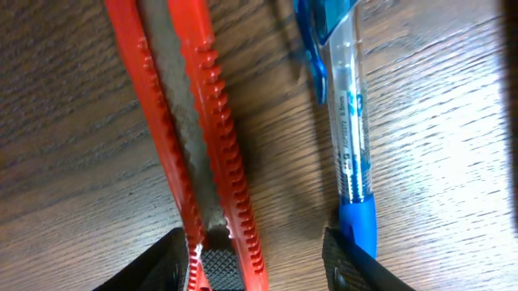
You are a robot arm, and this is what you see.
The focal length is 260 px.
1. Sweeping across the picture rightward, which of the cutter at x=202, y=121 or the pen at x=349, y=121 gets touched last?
the pen
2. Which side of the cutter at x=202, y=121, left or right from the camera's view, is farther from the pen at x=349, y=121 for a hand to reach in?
left
